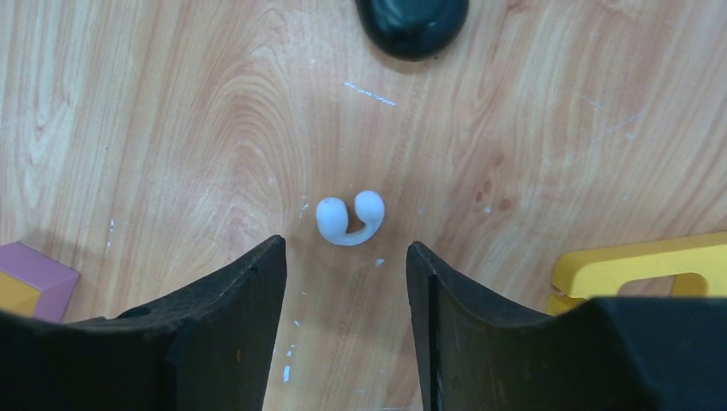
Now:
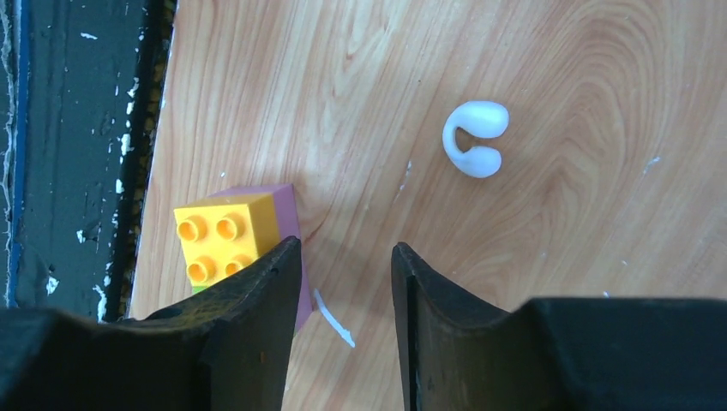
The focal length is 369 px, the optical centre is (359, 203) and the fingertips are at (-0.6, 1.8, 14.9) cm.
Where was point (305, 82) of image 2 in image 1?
[4, 153]
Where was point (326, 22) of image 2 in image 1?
[13, 97]
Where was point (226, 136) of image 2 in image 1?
out of view
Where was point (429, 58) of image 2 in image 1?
[111, 128]
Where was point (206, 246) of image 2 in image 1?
out of view
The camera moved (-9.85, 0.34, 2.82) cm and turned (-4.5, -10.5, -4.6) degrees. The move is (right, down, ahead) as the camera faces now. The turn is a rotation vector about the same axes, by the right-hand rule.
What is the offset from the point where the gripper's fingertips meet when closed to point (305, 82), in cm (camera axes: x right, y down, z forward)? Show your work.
Match in image 1: (4, 153)
Lens distortion: small
Without the rotation = (4, 153) rotated by (4.5, 10.5, 4.6) degrees = (117, 110)
Parallax in x = 117 - 305 = -188 px
Pixels from centre = 117 - 359 = -242 px
Depth = (focal length × move right - pixels from centre × move ahead) / parallax = (369 × (-9.85) - (-242) × 2.82) / (-188) = (-3634.65 - (-682.44)) / (-188) = -2952.21 / (-188) = 15.7 cm
Right of the camera = (x - centre x) × depth / focal length = (305 - 359) × 15.7 / 369 = -2.3 cm
Down from the camera = (y - centre y) × depth / focal length = (82 - 203) × 15.7 / 369 = -5.1 cm
Offset = (right, down, depth) - fingertips = (-2.3, -5.1, 15.7) - (-0.6, 1.8, 14.9) = (-1.7, -6.9, 0.8) cm
Is that point where the fingertips would close? no
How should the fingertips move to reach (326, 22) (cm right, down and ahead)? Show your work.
Match in image 1: (13, 97)
Lens distortion: small
Without the rotation = (13, 97) rotated by (4.5, 10.5, 4.6) degrees = (125, 59)
Parallax in x = 125 - 326 = -201 px
Pixels from centre = 125 - 359 = -234 px
Depth = (focal length × move right - pixels from centre × move ahead) / parallax = (369 × (-9.85) - (-234) × 2.82) / (-201) = (-3634.65 - (-659.88)) / (-201) = -2974.77 / (-201) = 14.8 cm
Right of the camera = (x - centre x) × depth / focal length = (326 - 359) × 14.8 / 369 = -1.3 cm
Down from the camera = (y - centre y) × depth / focal length = (22 - 203) × 14.8 / 369 = -7.3 cm
Offset = (right, down, depth) - fingertips = (-1.3, -7.3, 14.8) - (-0.6, 1.8, 14.9) = (-0.7, -9.1, -0.1) cm
Is that point where the fingertips would close? no
